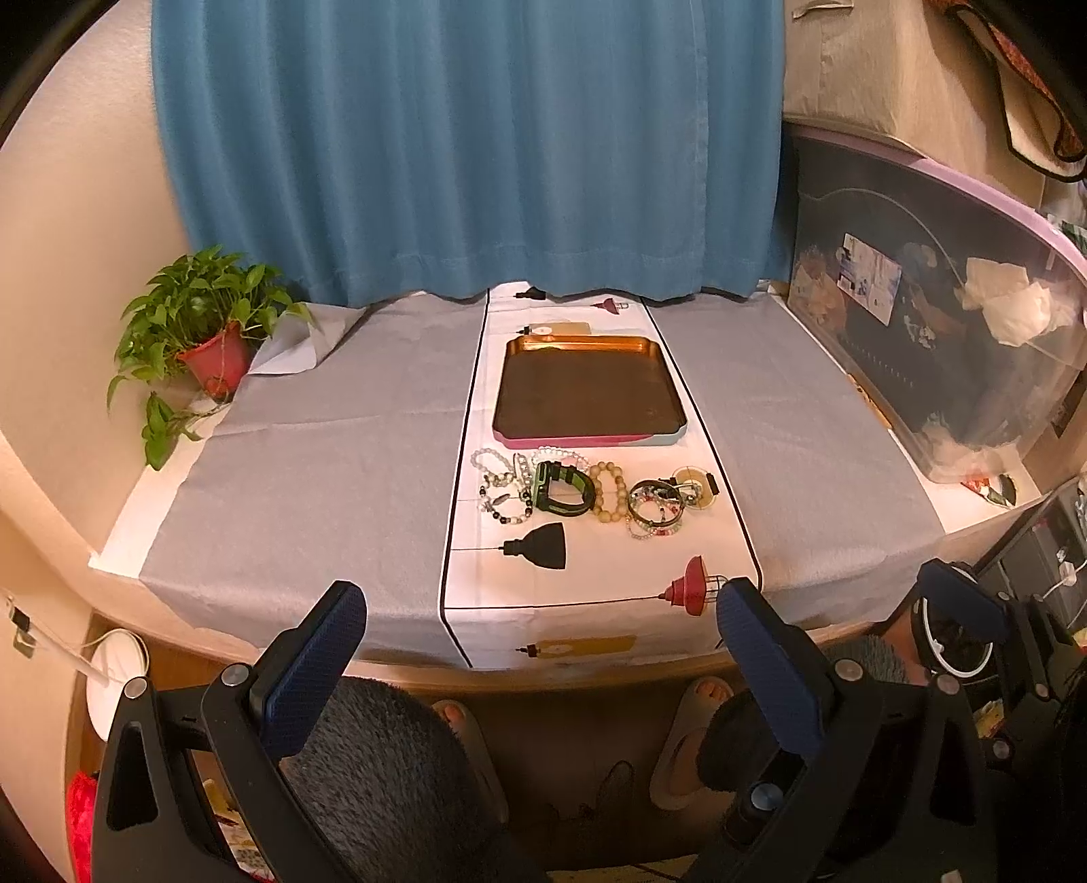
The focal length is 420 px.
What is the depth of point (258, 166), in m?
0.54
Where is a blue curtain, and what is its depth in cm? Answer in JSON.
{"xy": [469, 143], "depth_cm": 59.8}
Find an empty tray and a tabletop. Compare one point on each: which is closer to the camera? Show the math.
Empty tray: at (588, 391), depth ≈ 60.6 cm
Tabletop: at (327, 476), depth ≈ 51.3 cm
Comparison: 51.3 < 60.6
Closer: tabletop
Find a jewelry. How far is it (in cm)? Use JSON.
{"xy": [592, 491], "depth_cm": 46.7}
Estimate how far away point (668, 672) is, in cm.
77.0
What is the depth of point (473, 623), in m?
0.39
